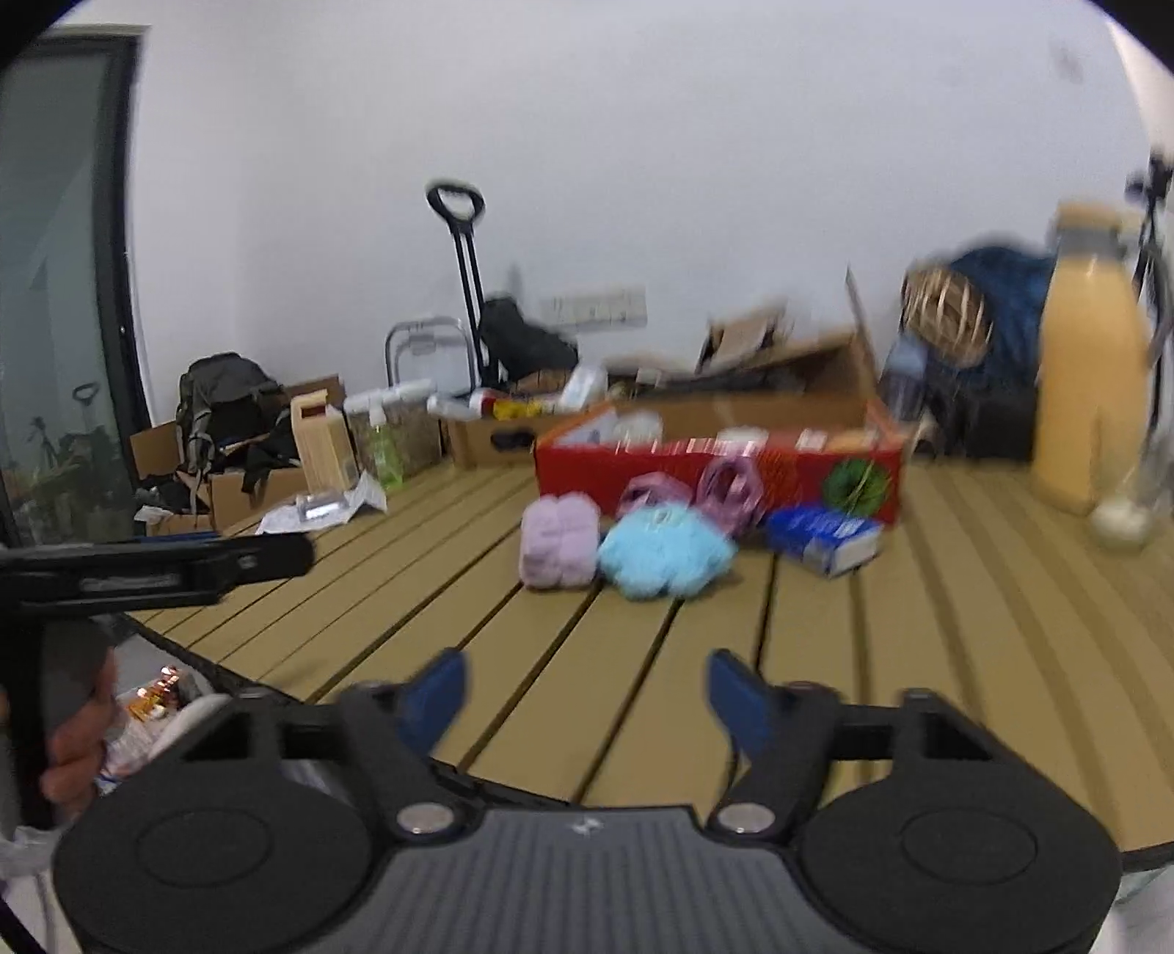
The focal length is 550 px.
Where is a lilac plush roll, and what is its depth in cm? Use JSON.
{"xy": [558, 540], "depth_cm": 38.1}
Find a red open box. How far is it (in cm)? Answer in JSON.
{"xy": [651, 461], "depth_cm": 45.1}
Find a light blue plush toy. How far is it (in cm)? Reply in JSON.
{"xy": [665, 551], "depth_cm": 35.3}
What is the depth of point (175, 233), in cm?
128.4
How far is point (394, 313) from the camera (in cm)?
137.3
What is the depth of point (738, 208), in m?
0.98
